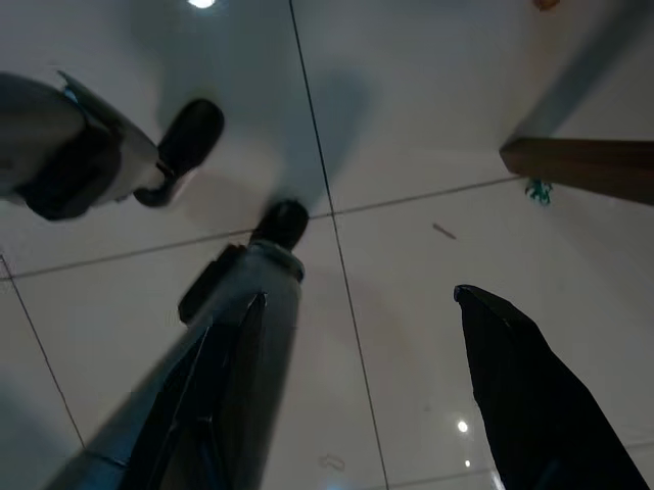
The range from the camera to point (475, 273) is 68.3 cm.
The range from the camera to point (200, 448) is 7.0 cm.
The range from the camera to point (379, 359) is 73.9 cm.
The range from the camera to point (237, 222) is 67.1 cm.
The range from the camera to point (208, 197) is 66.0 cm.
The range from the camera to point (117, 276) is 69.2 cm.
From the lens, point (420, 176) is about 64.4 cm away.
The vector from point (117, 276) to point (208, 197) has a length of 21.1 cm.
